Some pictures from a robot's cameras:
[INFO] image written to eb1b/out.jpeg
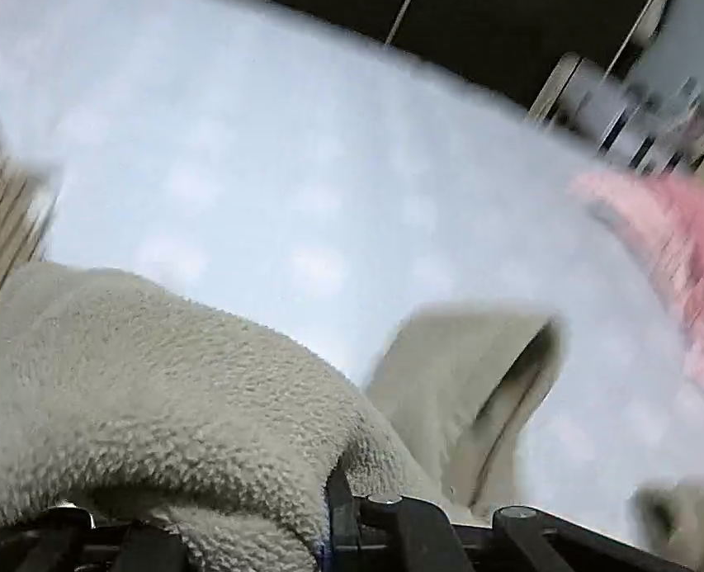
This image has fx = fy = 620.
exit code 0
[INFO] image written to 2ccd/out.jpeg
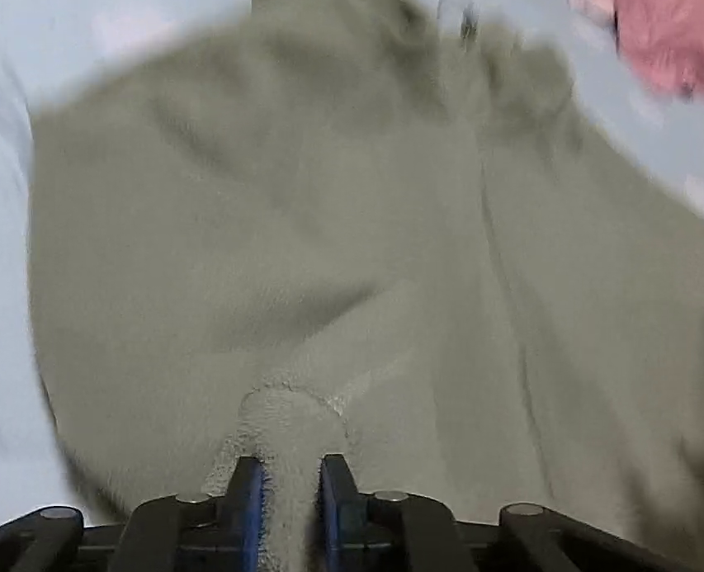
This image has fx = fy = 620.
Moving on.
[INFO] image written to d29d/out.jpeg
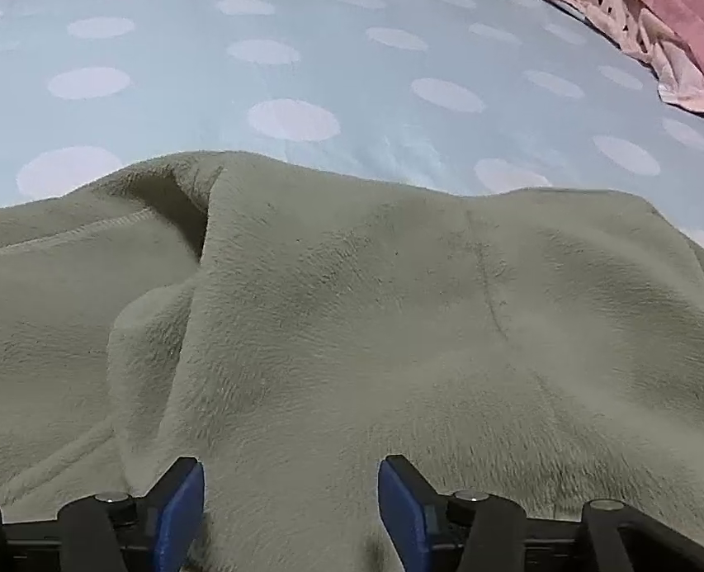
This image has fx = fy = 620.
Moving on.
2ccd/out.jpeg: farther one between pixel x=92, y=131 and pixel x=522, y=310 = pixel x=522, y=310
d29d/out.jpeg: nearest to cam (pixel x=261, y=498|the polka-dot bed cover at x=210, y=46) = pixel x=261, y=498
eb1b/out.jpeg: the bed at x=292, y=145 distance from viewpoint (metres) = 0.90
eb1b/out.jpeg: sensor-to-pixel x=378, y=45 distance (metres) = 2.30
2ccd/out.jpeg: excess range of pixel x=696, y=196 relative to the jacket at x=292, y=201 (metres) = 0.35
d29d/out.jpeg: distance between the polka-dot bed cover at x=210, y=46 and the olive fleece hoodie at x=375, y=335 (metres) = 0.43
